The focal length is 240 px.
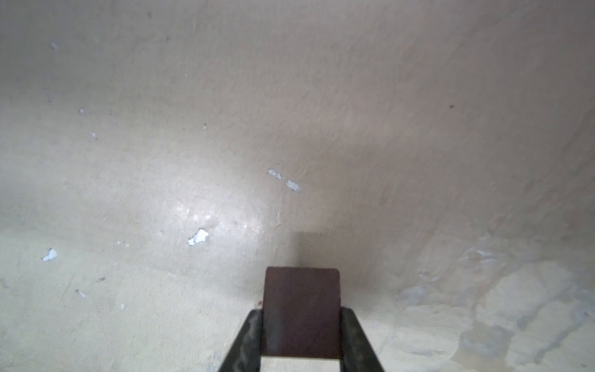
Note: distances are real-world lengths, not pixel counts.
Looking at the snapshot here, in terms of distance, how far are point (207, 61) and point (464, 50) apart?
0.10 m

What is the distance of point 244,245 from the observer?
118 mm

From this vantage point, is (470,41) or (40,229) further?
(40,229)

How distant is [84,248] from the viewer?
12.4cm

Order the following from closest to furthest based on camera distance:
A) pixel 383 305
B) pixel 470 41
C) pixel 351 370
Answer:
pixel 351 370 < pixel 470 41 < pixel 383 305

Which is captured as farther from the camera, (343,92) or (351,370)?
(343,92)

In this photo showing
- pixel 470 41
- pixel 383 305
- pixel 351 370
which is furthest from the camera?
pixel 383 305

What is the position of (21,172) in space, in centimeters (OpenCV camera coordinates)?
(-13.1, -0.6, 11.8)

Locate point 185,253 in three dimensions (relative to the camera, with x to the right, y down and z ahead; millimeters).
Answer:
(-55, 31, 121)

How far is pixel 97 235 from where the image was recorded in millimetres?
122

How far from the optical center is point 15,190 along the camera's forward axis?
120mm

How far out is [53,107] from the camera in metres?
0.11

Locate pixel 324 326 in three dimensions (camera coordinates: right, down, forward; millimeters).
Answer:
(10, 48, 89)

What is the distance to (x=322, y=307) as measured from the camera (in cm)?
9.2

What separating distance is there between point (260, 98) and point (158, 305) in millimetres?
111

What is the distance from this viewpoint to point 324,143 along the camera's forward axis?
0.346ft

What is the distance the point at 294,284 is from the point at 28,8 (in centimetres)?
15.2

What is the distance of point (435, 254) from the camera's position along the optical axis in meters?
0.11

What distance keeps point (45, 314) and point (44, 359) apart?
0.03 metres

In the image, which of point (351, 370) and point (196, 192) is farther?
point (196, 192)

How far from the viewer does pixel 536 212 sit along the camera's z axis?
0.344 ft

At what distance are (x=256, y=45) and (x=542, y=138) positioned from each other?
0.12 meters
